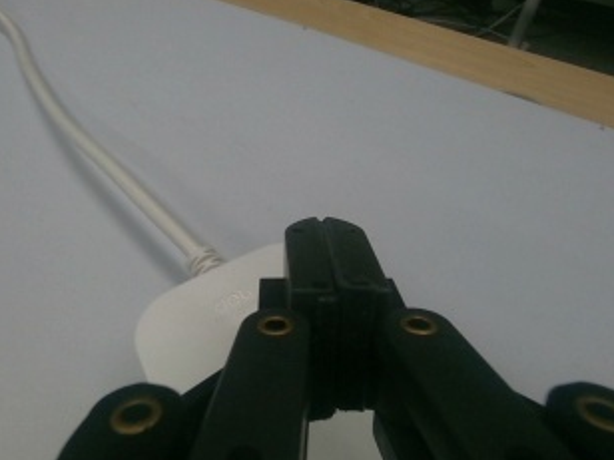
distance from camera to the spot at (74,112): 24 centimetres
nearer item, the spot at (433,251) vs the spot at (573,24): the spot at (433,251)
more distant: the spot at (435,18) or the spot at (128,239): the spot at (435,18)
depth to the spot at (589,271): 19 centimetres
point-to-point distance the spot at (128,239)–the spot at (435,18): 170 centimetres
